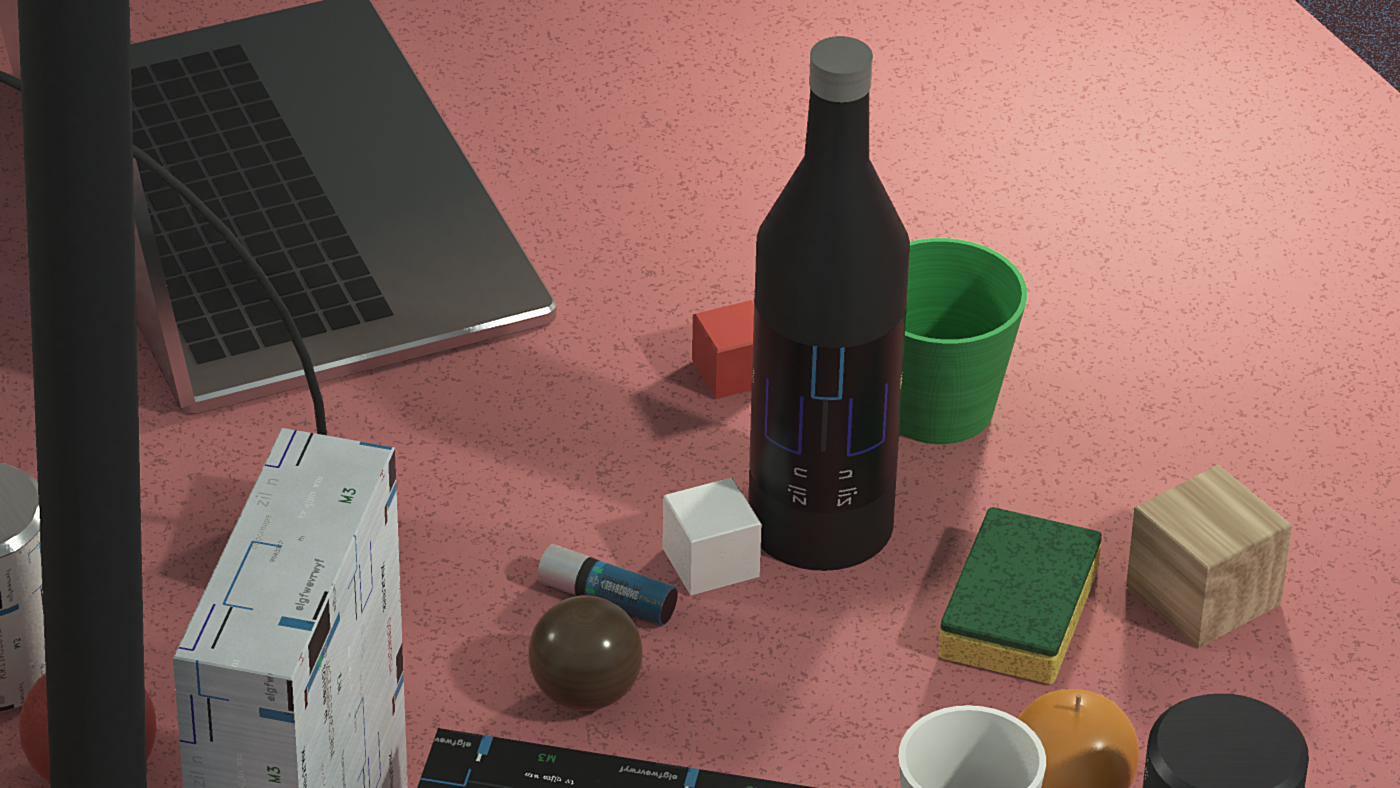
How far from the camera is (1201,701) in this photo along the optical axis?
2.117 m

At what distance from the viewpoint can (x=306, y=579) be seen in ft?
6.575

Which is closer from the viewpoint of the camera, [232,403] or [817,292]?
[817,292]

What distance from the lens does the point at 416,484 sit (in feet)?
7.829

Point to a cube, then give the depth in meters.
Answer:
(1208, 555), 2.272 meters

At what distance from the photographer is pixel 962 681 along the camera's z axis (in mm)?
2282

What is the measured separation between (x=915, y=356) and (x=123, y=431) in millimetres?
642

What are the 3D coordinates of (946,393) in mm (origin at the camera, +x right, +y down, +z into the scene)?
(129, 0, 2385)

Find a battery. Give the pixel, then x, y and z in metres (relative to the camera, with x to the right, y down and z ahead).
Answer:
(607, 584), at (-0.047, 0.096, 2.305)

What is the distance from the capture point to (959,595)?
229.1 centimetres

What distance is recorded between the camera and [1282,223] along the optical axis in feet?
8.409

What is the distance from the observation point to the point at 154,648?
90.18 inches

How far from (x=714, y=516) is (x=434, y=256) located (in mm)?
284

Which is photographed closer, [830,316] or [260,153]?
[830,316]

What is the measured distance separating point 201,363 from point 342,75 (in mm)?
264

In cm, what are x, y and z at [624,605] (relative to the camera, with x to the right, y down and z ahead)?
(-3.8, 10.7, 230.3)

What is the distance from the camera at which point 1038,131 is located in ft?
8.607

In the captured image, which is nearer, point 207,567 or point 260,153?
point 207,567

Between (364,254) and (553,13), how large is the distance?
0.860 ft
